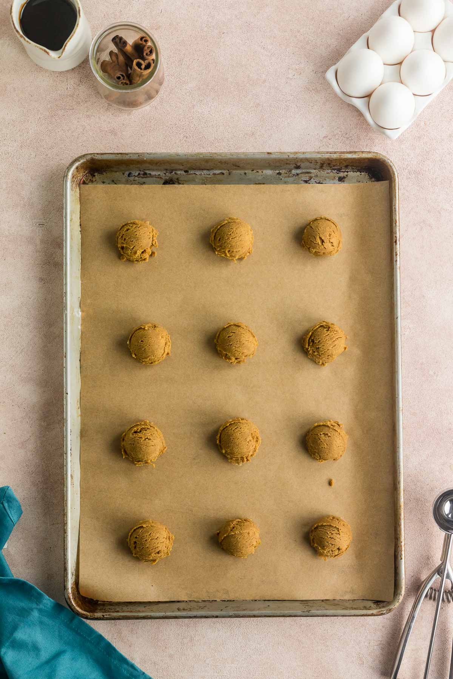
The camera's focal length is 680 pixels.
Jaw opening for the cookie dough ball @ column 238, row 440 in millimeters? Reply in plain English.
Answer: Approximately 41 mm.
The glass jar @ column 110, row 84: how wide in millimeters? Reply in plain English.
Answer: Around 66 mm across.
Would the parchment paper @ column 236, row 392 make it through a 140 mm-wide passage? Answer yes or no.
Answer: No.
